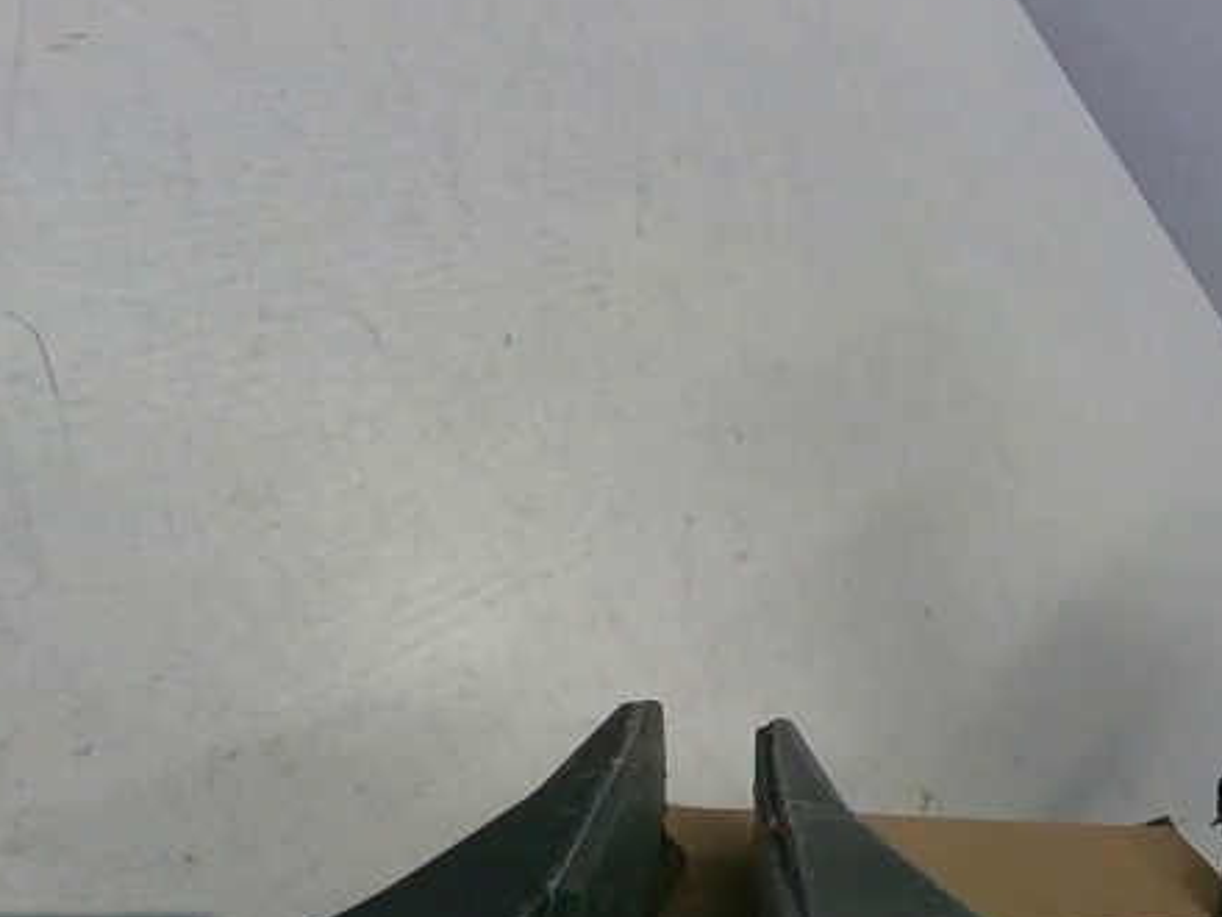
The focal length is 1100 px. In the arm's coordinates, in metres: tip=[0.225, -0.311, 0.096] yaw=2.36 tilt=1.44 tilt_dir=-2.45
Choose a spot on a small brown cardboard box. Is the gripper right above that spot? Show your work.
Small brown cardboard box: at (1059, 885)
Where the gripper would land: (444, 877)
Gap right in the image: about 0.074 m
Gap up in the image: about -0.007 m
Image right, in the arm's axes = (cos(yaw), sin(yaw)) = (cos(2.36), sin(2.36)) = (-0.710, 0.704)
Image up, in the arm's axes = (-sin(yaw), cos(yaw)) = (-0.704, -0.710)
Move = gap right * image right + gap up * image up = 0.074 * (-0.710, 0.704) + (-0.007) * (-0.704, -0.710) = (-0.048, 0.057) m
New position = tip + move = (0.225, -0.311) + (-0.048, 0.057) = (0.177, -0.254) m
Length of the move = sqrt((-0.048)^2 + 0.057^2) = 0.075 m
Lined up (within 0.02 m)? 0.075 >= 0.02, so no
